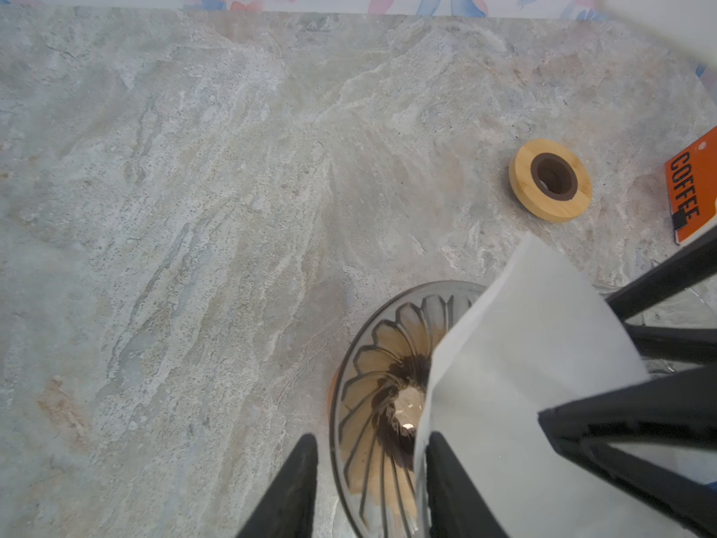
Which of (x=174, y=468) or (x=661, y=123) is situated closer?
(x=174, y=468)

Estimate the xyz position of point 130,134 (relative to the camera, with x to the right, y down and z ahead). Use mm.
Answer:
(-223, -124, 311)

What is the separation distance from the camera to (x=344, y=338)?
27.7cm

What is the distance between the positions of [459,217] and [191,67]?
33.6 centimetres

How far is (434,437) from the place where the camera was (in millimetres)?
88

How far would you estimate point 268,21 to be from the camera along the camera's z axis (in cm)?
38.6

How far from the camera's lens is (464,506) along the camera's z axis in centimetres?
6.3

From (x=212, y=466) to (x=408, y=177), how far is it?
12.28 inches

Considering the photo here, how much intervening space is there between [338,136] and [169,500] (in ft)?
1.121

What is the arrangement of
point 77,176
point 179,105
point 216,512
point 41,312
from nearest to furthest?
1. point 216,512
2. point 41,312
3. point 77,176
4. point 179,105

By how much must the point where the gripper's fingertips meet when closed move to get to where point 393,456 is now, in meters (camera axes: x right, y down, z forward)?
(0.015, 0.042, 0.067)

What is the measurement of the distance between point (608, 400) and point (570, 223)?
352mm

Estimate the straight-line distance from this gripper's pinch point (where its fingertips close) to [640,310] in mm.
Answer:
114

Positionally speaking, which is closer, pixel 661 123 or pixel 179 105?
pixel 179 105

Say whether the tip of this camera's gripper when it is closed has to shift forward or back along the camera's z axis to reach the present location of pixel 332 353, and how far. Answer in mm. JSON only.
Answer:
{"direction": "forward", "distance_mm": 178}

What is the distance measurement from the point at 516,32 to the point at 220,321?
0.559m

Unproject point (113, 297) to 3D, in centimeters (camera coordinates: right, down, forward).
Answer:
(-20.4, 2.2, 26.2)

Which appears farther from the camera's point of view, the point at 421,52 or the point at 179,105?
the point at 421,52

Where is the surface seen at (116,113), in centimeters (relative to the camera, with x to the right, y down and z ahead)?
(-24.0, -14.5, 31.7)

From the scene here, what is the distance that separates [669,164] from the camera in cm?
40.9

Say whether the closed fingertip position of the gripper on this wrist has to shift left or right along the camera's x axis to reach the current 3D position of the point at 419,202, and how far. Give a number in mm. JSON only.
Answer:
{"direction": "right", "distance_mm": 65}

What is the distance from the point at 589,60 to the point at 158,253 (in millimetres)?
644

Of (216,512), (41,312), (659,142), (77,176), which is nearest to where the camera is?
(216,512)

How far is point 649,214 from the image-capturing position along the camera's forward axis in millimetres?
382

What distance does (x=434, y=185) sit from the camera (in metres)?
0.345

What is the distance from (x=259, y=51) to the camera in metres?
0.369

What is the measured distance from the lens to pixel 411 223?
1.068 ft
